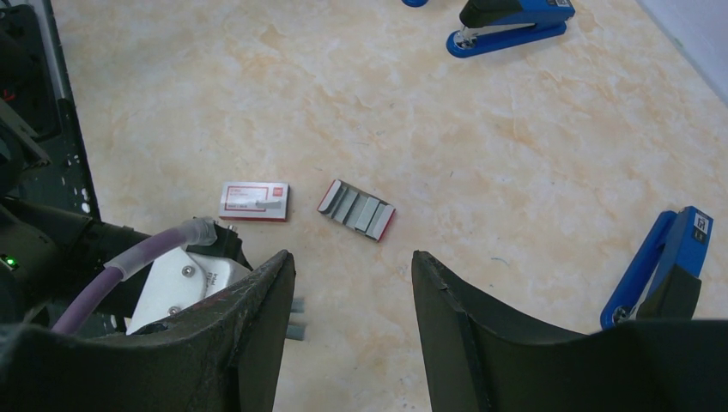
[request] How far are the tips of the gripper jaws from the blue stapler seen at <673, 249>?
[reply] 34.4 cm
